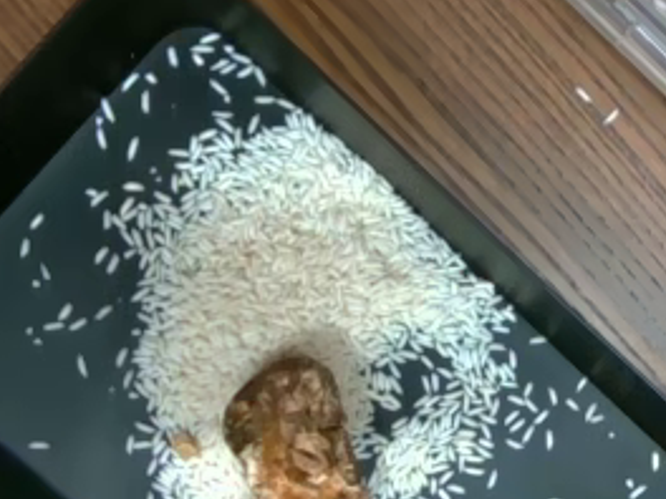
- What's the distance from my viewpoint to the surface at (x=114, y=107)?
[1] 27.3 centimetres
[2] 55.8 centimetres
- 1
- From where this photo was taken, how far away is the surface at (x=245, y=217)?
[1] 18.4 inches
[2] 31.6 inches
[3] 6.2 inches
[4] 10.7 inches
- 4
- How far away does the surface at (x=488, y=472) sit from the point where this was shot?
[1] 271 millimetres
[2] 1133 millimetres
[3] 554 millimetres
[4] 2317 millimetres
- 1
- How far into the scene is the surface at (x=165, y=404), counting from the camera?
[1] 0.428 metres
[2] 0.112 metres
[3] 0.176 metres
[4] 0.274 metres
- 4
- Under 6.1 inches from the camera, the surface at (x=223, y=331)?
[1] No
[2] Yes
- 1
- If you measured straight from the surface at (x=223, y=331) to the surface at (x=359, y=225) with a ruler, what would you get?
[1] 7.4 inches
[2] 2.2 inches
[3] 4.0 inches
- 2
